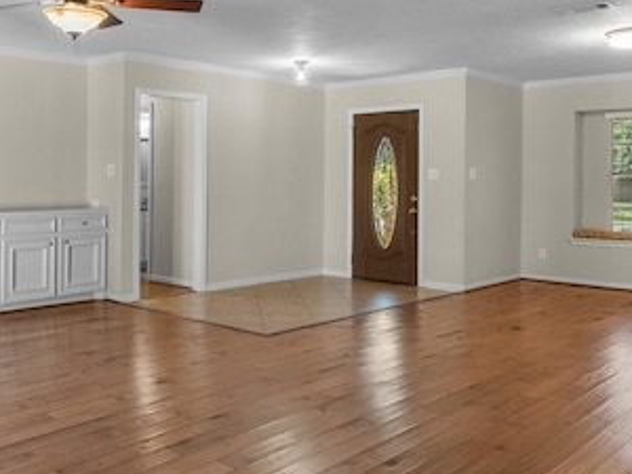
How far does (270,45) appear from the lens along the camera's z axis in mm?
6060

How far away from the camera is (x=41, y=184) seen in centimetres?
629

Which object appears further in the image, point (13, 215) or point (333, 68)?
point (333, 68)

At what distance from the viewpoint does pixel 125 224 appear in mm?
6487

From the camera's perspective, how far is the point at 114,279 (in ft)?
21.6

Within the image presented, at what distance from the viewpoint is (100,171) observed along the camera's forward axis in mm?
6554

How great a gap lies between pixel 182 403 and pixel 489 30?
370 cm

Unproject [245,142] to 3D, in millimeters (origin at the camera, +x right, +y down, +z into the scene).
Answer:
(-769, -1024, 7674)

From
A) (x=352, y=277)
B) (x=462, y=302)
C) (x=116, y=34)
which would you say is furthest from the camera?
(x=352, y=277)

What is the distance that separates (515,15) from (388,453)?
3.30 m

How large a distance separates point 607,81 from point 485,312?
10.5 feet

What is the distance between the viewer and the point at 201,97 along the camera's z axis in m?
7.07

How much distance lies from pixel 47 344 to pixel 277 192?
3.79 meters

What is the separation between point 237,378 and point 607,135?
19.6 feet

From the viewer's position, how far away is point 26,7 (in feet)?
14.8

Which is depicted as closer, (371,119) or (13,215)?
(13,215)

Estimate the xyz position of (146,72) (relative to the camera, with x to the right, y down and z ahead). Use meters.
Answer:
(-1.58, -1.54, 6.50)

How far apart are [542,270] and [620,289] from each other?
834mm

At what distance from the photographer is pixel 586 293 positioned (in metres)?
8.05

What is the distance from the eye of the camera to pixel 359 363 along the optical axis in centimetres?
476

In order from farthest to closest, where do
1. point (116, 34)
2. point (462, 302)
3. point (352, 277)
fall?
point (352, 277), point (462, 302), point (116, 34)

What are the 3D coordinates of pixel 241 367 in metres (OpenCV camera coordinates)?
(-0.48, 0.80, 4.52)
